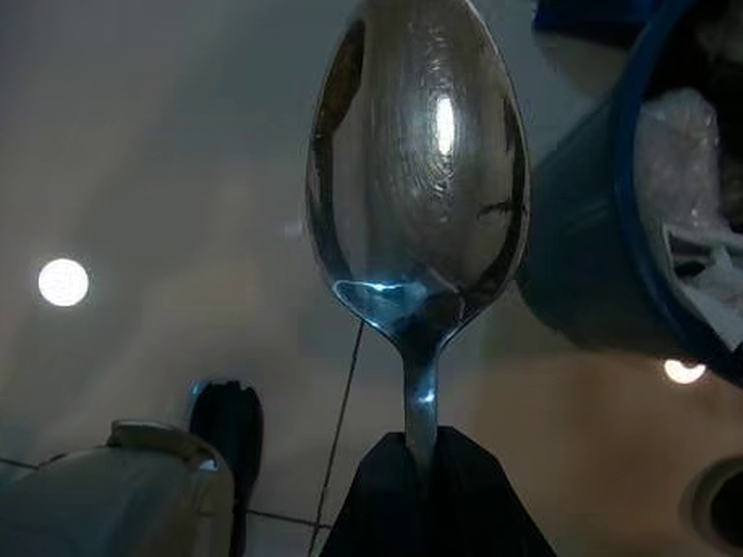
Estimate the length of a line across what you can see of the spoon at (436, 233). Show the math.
Real size ≈ 4.0 cm
Endpoints: (309, 233), (526, 233)
Size in pixels = 526 - 309 = 217 px
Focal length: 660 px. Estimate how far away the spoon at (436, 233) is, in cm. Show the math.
Depth = focal length · real size / size in pixels = 660 · 4.0 / 217 = 12.2 cm
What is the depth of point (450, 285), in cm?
11.6
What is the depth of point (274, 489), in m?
0.627
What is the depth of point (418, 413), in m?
0.108
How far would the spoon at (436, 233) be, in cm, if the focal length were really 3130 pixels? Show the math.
Depth = focal length · real size / size in pixels = 3130 · 4.0 / 217 = 57.7 cm
